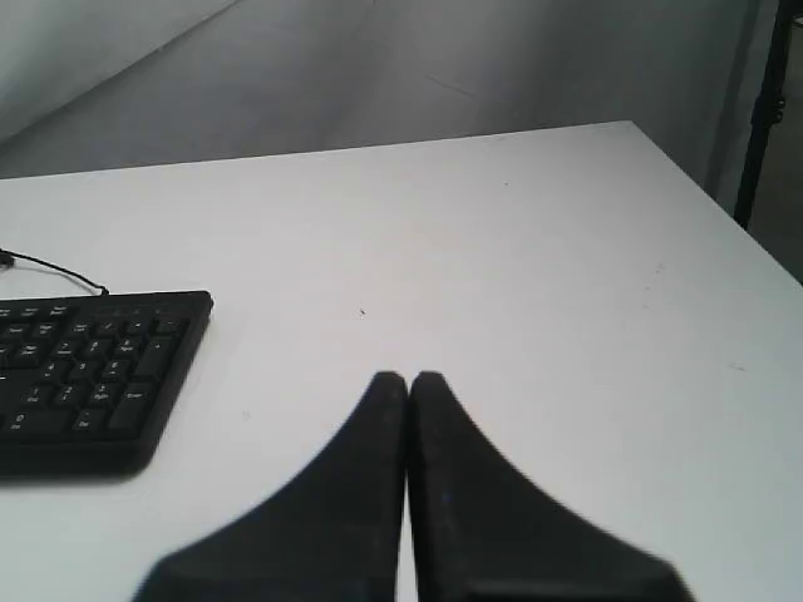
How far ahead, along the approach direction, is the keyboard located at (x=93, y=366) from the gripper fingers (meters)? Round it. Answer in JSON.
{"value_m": 0.22}
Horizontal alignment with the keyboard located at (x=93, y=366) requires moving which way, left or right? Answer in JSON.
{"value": "left"}
